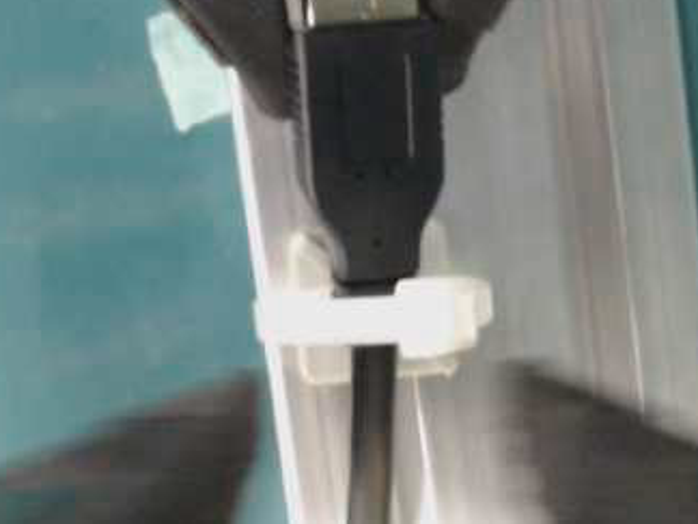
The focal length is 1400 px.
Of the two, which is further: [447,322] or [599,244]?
[599,244]

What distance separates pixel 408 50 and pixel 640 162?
5.5 cm

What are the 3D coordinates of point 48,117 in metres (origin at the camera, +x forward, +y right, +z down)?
(0.209, -0.044, -0.021)

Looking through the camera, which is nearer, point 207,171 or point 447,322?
point 447,322

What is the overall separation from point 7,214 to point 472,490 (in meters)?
0.080

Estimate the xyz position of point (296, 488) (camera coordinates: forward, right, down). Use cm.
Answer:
(20.0, -0.8, 3.2)

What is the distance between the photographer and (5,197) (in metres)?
0.210

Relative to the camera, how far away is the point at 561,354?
0.662ft

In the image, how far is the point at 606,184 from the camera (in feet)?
0.653

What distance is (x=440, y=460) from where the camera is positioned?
0.200 metres

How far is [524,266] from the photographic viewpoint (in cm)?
20.1

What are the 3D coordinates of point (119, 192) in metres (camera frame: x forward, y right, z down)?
(0.211, -0.034, -0.010)

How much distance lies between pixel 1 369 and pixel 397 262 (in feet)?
0.259

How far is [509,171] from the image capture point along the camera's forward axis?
0.653 ft

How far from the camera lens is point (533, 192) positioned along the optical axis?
0.199 metres

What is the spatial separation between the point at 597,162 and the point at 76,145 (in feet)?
0.250

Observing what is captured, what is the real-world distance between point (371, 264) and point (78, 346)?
6.9 centimetres

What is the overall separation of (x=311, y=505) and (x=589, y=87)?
0.071m

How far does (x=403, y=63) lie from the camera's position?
0.157 m

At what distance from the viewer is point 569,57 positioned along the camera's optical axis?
0.197 metres

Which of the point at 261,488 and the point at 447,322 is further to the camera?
the point at 261,488
